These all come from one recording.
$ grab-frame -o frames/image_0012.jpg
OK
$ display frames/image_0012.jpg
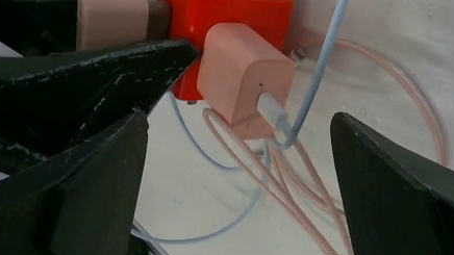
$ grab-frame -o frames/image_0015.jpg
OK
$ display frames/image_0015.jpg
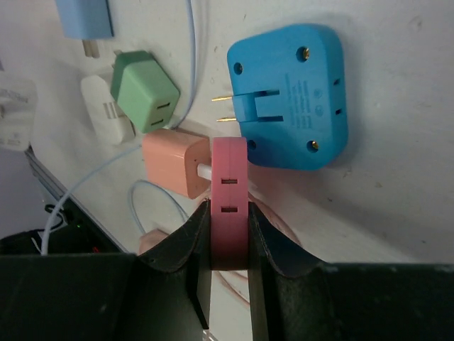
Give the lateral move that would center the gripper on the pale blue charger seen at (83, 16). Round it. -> left: 0.11 m
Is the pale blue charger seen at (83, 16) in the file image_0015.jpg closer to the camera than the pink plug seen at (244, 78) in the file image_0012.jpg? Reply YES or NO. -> NO
